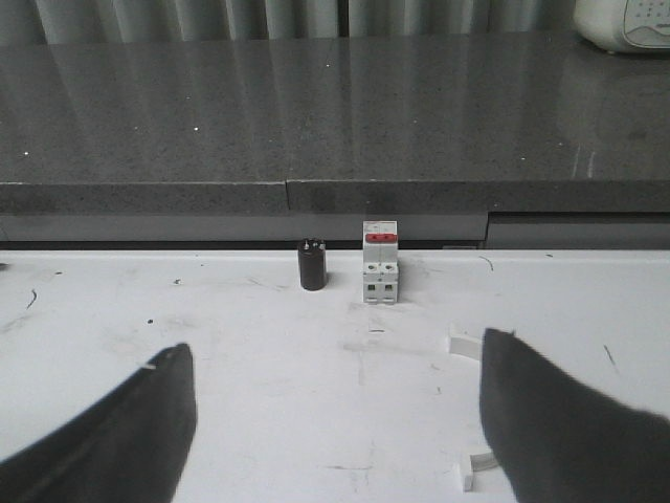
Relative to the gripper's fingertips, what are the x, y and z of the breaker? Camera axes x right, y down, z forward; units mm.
46, -36, 399
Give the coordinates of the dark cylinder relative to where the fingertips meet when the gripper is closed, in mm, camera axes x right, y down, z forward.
-25, -22, 424
